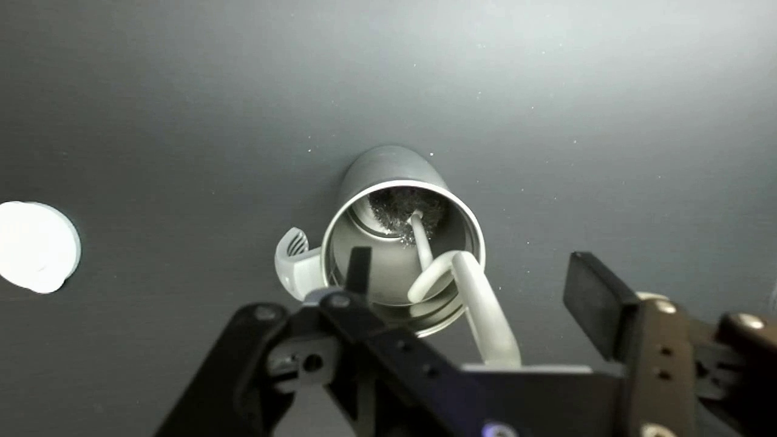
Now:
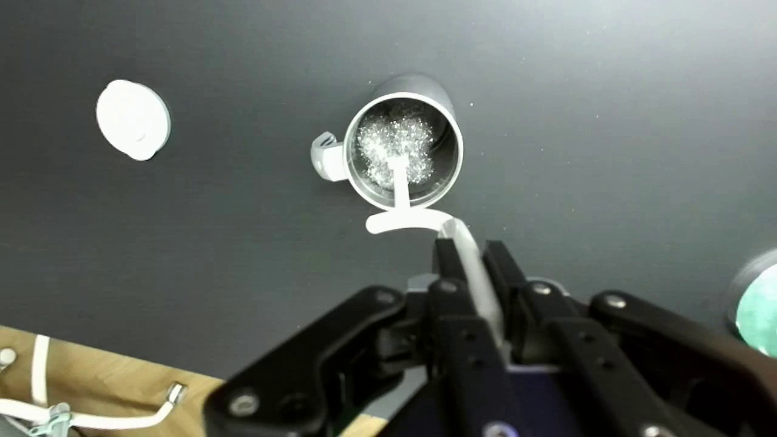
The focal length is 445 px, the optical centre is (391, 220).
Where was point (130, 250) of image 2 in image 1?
[46, 408]
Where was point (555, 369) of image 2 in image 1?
on the gripper
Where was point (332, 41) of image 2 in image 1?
[262, 119]
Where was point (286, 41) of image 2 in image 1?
[209, 127]
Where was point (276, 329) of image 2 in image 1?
out of view
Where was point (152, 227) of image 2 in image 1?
[71, 373]
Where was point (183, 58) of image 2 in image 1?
[87, 165]
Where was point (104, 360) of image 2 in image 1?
out of view
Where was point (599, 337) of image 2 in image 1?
on the gripper
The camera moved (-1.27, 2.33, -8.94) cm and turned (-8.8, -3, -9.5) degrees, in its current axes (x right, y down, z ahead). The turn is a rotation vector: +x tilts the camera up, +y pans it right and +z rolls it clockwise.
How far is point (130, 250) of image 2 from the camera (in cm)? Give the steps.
Match in image 1: (46, 408)
Lens distortion: small
With the camera's turn undone = (46, 408) rotated by (8.8, 3, 9.5) degrees = (76, 275)
Shift in x = 76 - 130 = -54 px
Pixels from centre = 76 - 391 = -315 px
Depth = (focal length * move right - pixels from centre * move ahead) / shift = (445 * (-1.27) - (-315) * (-8.94)) / (-54) = (-565.15 - 2816.1) / (-54) = -3381.25 / (-54) = 62.6 cm
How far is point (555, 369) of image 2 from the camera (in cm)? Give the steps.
Match in image 1: it moves with the camera, so can't triangulate
Depth ~ 9.8 cm
